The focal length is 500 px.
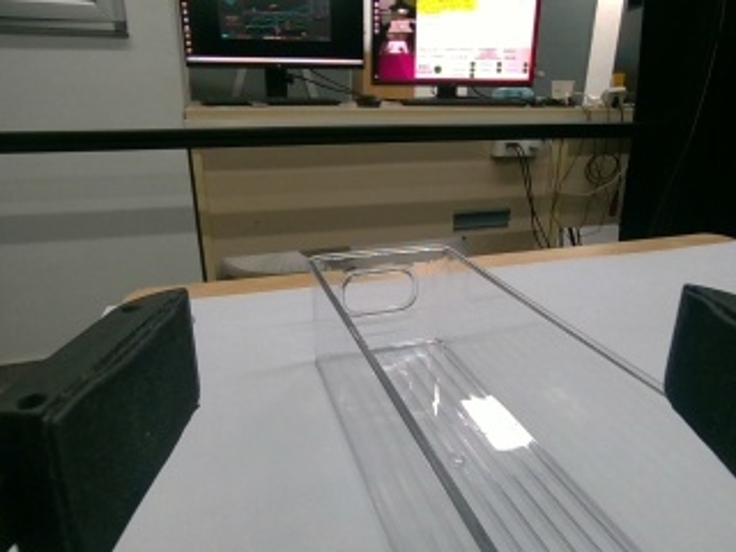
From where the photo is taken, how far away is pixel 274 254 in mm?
1543

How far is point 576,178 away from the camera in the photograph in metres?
1.69

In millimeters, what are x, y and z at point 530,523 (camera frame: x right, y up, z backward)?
(70, -107, -214)

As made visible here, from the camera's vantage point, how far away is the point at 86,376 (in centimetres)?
6.4

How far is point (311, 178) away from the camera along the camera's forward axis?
1.47 m

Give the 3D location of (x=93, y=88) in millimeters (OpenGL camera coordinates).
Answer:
(-664, 454, -1213)

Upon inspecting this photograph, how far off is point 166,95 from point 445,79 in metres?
0.99

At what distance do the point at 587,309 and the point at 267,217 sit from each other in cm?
118.2

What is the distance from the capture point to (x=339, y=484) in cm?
23.9

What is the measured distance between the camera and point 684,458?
0.782 feet

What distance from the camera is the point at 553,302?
1.439 feet

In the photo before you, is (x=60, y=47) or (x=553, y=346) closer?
(x=553, y=346)

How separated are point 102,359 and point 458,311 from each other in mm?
281

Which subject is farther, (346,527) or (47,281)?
(47,281)

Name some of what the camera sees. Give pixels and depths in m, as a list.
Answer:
- oval handle cut-out [380, 290]: 0.348 m

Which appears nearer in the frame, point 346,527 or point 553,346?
point 346,527

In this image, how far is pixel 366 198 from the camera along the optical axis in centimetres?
154.8

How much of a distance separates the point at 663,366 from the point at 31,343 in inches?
60.85
